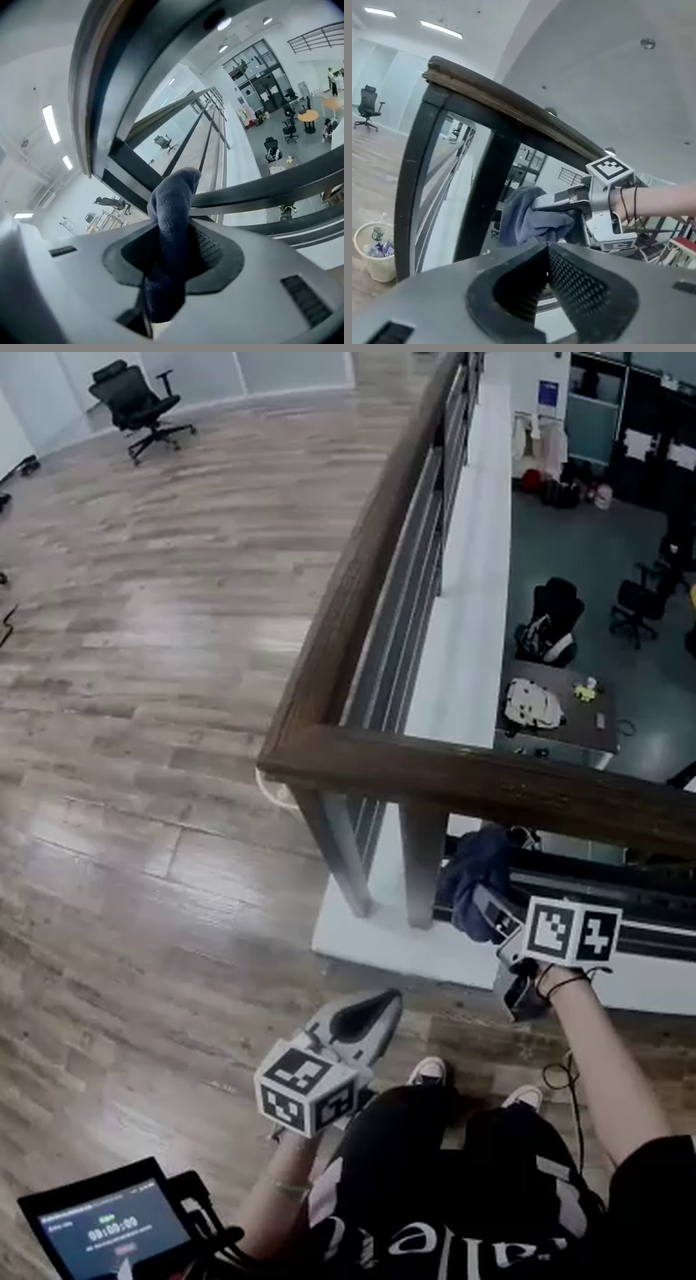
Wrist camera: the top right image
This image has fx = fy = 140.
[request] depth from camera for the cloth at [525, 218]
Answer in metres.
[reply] 0.266 m.
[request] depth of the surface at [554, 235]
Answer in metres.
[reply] 0.249 m.
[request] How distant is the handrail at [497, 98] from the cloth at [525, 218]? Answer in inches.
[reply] 9.1 in.
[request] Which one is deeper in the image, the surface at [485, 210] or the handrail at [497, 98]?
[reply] The surface at [485, 210].
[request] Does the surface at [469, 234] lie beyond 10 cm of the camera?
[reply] Yep.
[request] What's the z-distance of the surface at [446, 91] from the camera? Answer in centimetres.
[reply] 22.6 cm.
